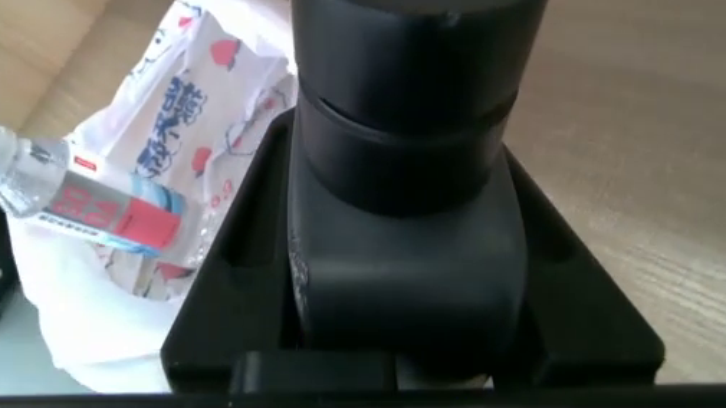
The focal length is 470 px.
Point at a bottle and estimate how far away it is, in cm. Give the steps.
Pixel: (55, 186)
Edge pixels: (61, 231), (87, 152)
Span in pixels = √((87 - 61)² + (231 - 152)²) = 83 px
Real span ≈ 5.7 cm
Distance from the camera = focal length × real span / span in pixels = 470 × 5.7 / 83 = 32.3 cm
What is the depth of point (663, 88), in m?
0.292
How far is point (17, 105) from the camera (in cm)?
68.2
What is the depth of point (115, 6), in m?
0.712
